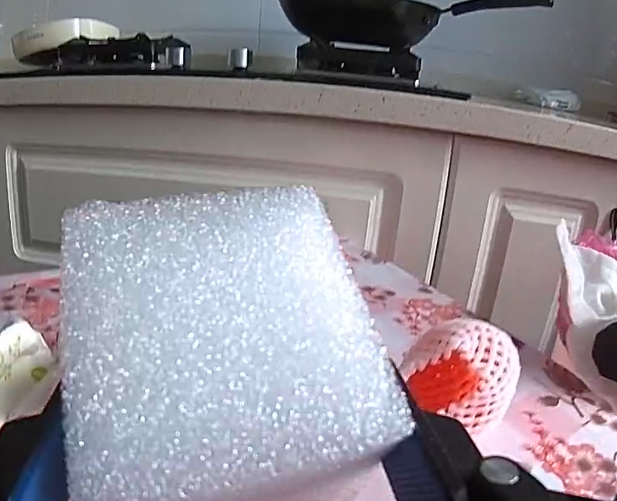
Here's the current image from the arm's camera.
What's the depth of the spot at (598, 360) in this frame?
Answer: 15.1 centimeters
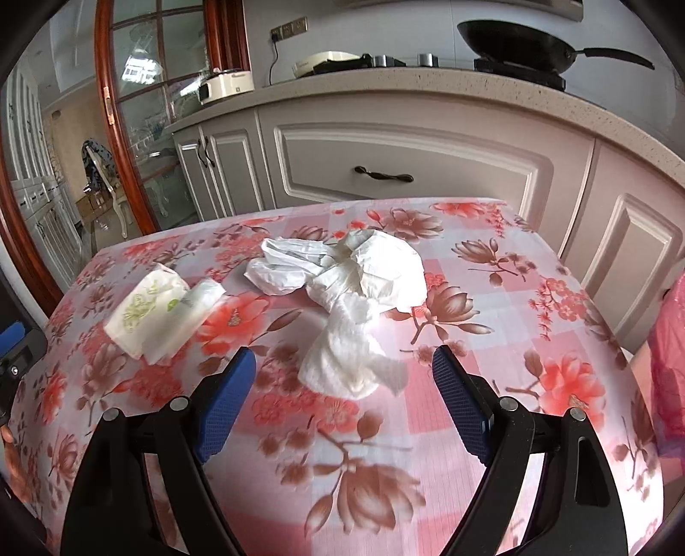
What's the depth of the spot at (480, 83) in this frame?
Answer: 25.3 centimeters
